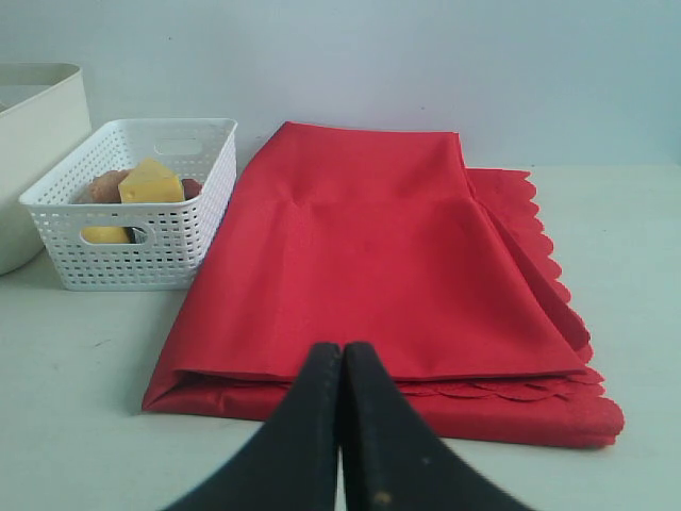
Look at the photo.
Work out how far the white lattice plastic basket seen at (137, 249) is from the camera's viewpoint. Answer in mm. No need to be exact. Say it as you would aloud. four hundred forty millimetres
Depth of the surface at (414, 258) from the viewer? Answer in mm. No need to be exact. Say it as you would aloud. four hundred eighty-seven millimetres
Say whether the surface at (154, 64) sits closer to the lens than the surface at (128, 243) does. nope
Please compute the straight-line distance between the white lattice plastic basket seen at (137, 249) and the surface at (128, 243). Answer in mm. No need to be exact. Say it as you would aloud. twelve millimetres
Now find how far the surface at (154, 64) is from the folded bright red fabric cloth seen at (372, 267). Answer in mm. No need to be exact. Say it as you would aloud. three hundred eighty-one millimetres
Please tell me the depth of the folded bright red fabric cloth seen at (372, 267) as seen from the camera. Answer in mm. No need to be exact. Say it as you would aloud. four hundred seventy-three millimetres
Range to the surface at (38, 183)? Answer in mm. No need to be exact. Say it as you would aloud. four hundred fifty-one millimetres
The surface at (665, 282) — depth? Answer in mm. No need to be exact. Say it as you would aloud. four hundred sixty-nine millimetres
